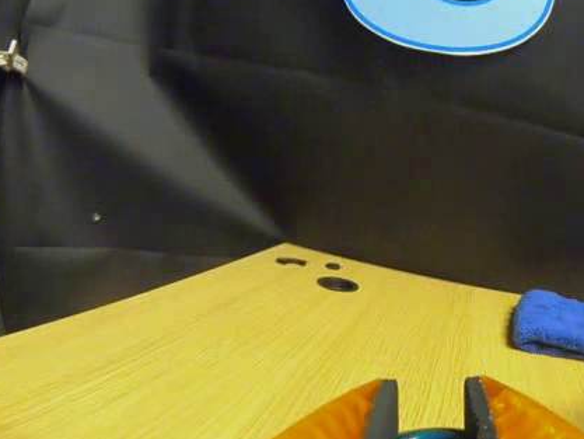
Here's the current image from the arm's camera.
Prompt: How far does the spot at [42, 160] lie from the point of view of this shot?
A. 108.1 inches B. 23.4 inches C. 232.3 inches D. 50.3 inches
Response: B.

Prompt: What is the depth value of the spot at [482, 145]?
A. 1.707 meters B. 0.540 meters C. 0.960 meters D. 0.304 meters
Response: B.

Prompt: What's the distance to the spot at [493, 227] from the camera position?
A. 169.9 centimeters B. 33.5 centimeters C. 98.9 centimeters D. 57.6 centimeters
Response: D.

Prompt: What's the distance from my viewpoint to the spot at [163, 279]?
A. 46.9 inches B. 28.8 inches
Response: B.

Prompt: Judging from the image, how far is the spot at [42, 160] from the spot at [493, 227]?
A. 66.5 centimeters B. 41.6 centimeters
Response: A.

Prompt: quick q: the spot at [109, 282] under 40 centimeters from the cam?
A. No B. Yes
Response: A.

